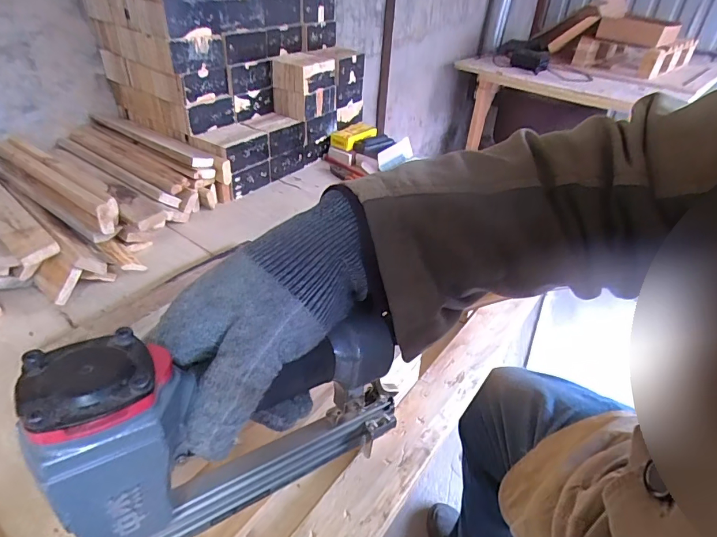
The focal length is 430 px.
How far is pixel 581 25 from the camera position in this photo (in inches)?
72.66

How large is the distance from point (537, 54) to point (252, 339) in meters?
2.123

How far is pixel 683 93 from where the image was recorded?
67.69 inches

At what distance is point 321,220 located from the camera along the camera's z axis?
0.781ft

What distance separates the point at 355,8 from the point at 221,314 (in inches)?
55.52

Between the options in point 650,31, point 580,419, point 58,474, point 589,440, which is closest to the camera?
point 58,474

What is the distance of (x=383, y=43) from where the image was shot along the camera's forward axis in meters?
1.508

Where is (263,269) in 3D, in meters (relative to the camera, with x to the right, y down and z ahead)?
(-0.049, 0.000, 0.219)

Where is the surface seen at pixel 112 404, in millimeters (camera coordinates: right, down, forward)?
(-103, 57, 179)

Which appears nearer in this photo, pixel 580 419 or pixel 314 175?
pixel 580 419

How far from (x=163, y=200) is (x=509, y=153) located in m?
0.673

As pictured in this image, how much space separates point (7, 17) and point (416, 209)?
3.039 feet

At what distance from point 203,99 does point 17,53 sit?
331 mm

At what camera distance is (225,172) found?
0.849 m

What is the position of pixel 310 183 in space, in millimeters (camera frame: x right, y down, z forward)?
(-112, -196, 986)

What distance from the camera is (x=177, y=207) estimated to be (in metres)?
0.804

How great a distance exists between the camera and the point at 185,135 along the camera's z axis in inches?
34.38

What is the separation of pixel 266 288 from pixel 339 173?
84.4cm

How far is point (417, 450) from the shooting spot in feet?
1.515

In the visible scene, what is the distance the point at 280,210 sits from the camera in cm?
89.8

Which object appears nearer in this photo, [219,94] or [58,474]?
[58,474]

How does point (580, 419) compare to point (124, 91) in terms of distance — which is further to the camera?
point (124, 91)

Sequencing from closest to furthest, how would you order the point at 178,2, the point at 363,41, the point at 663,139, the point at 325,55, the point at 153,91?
the point at 663,139
the point at 178,2
the point at 153,91
the point at 325,55
the point at 363,41
